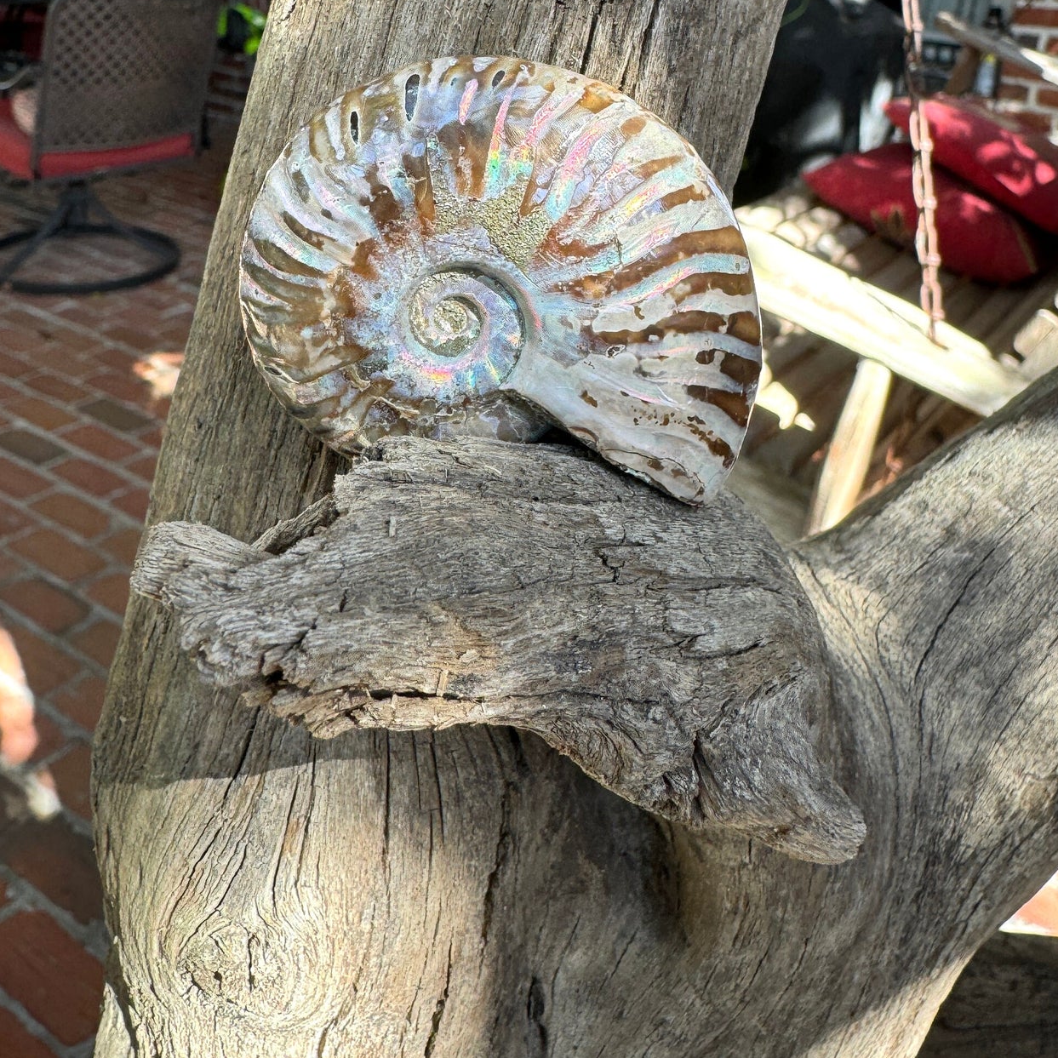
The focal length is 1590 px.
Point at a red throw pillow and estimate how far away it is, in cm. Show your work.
Position in the image: (956, 219)
Opposite edges: (811, 169), (1044, 265)
Size in the image = √((1044 − 811)² + (265 − 169)²) = 252 px
Physical size ≈ 44.8 cm
Depth = focal length × physical size / size in the image = 1590 × 44.8 / 252 = 282.7 cm
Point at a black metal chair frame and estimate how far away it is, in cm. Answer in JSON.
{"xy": [75, 115], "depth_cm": 360.3}
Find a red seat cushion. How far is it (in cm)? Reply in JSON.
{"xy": [52, 162], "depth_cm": 365.0}
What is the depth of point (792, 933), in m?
1.483
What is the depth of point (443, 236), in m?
1.385
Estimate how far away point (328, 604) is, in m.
1.294
